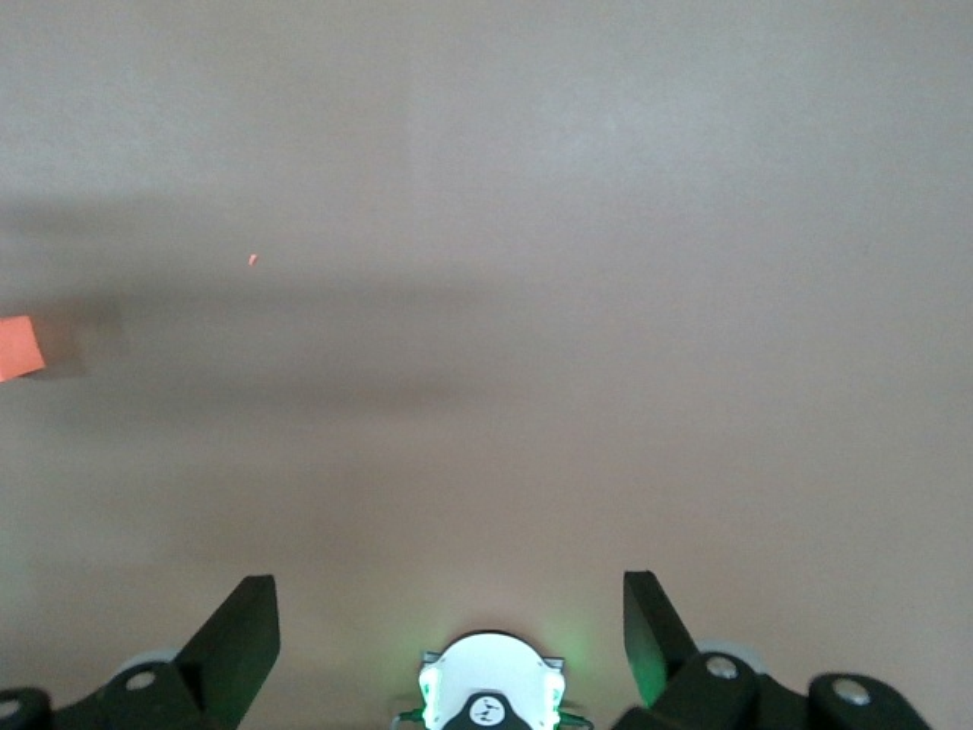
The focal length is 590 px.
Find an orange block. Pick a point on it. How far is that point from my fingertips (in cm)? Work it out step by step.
Where the fingertips would meet: pixel (451, 581), depth ≈ 16.4 cm
Orange block: pixel (22, 358), depth ≈ 65.4 cm
Forward = object depth - fingertip depth = 65.4 - 16.4 = 49.0 cm
Right of the fingertips ≈ -51.5 cm
Down from the fingertips ≈ -7.0 cm
Straight-line distance = √(forward² + right² + down²) = √(49.0² + (-51.5)² + (-7.0)²) = 71.4 cm
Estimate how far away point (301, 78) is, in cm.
58.2
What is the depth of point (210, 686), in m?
0.115
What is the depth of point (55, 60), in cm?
59.0
